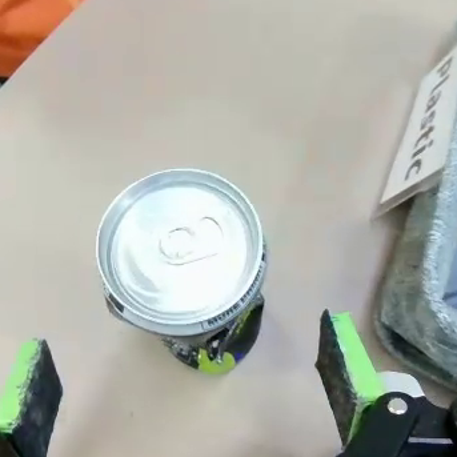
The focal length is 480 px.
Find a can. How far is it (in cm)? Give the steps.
Pixel: (181, 247)
Edges: (143, 330), (239, 190)
Apparent span = √((239 - 143)² + (330 - 190)²) = 170 px
Real span ≈ 5.4 cm
Depth = focal length × real span / apparent span = 480 × 5.4 / 170 = 15.2 cm
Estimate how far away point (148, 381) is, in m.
0.257
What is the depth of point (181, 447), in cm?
23.8
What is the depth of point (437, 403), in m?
0.228
